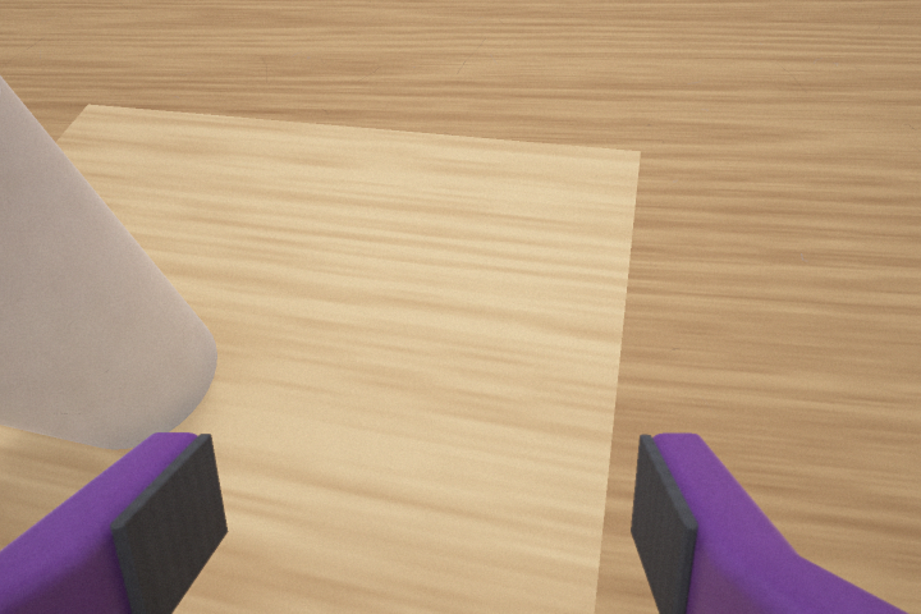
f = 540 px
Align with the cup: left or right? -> Left, as far as I can tell.
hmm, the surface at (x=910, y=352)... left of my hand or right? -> I'd say right.
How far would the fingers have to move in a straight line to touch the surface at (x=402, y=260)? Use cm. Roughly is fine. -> I estimate 12 centimetres.
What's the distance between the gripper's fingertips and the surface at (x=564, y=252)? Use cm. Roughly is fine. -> 12 centimetres, roughly.
